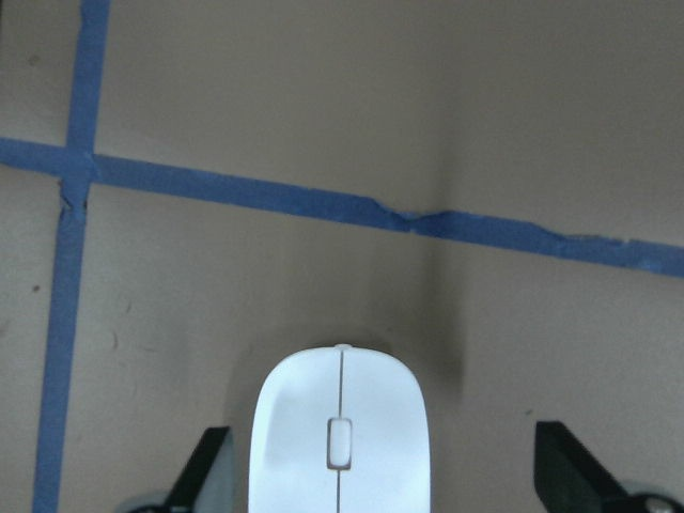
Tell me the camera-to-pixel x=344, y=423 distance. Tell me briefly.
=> 155 mm, roughly.
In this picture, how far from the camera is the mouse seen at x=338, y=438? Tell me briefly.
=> 154 mm from the camera.
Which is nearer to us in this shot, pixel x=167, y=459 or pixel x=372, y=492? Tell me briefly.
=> Pixel x=372, y=492 is closer to the camera.
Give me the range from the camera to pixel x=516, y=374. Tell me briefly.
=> Approximately 171 mm.
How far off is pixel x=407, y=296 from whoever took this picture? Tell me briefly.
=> Roughly 170 mm.
